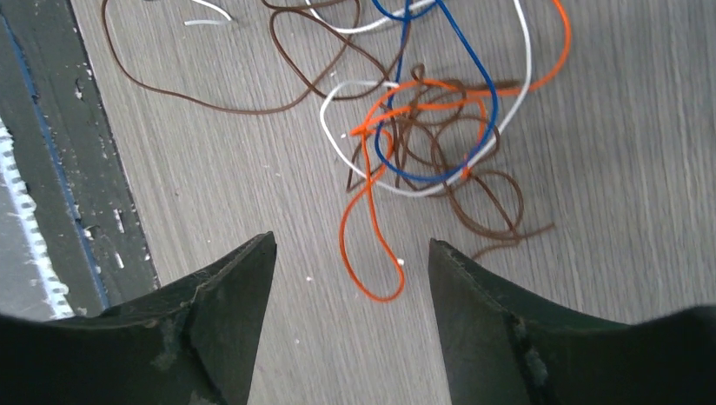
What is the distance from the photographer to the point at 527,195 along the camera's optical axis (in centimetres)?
19.4

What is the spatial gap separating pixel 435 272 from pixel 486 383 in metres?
0.055

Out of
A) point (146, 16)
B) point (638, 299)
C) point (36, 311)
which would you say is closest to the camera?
point (638, 299)

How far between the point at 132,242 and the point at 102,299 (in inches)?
2.53

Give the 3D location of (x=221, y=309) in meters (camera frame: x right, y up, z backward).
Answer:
(-0.034, -0.026, -0.092)

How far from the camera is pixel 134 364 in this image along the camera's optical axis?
5.7cm

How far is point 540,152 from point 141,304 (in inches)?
7.14

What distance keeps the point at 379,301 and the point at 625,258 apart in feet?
0.439

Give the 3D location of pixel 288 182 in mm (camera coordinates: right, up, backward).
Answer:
(-43, 13, -234)

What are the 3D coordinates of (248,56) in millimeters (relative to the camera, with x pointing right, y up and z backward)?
(-65, 88, -224)

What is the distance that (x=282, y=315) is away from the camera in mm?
259

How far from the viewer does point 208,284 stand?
0.305 feet

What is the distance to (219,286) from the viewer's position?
93 mm

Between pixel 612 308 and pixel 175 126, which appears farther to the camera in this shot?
pixel 175 126

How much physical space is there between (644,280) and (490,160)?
0.096m

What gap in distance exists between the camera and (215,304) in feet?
0.289

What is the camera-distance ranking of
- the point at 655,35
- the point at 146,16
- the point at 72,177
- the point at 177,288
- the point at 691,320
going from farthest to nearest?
the point at 72,177
the point at 146,16
the point at 655,35
the point at 177,288
the point at 691,320

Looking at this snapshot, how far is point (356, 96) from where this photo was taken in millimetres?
209

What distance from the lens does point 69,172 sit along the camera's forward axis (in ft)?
0.952

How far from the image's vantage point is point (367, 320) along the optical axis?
239 millimetres

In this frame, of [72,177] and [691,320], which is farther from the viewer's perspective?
[72,177]

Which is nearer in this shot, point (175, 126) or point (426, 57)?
point (426, 57)

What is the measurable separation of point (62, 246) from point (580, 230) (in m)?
0.377
